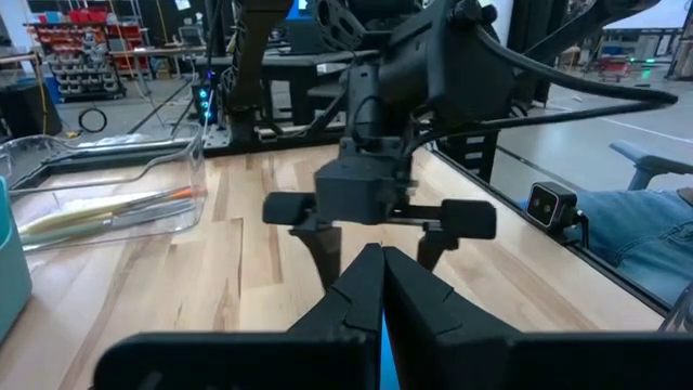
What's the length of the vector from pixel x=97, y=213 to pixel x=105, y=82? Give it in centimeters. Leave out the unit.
398.6
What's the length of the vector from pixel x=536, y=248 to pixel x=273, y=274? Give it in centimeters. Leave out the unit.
25.0
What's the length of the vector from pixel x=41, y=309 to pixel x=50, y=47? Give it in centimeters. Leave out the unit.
424.5
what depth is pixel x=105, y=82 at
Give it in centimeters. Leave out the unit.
353.7
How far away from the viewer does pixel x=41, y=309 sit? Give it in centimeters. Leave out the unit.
30.2
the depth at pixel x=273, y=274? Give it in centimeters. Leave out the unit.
32.1
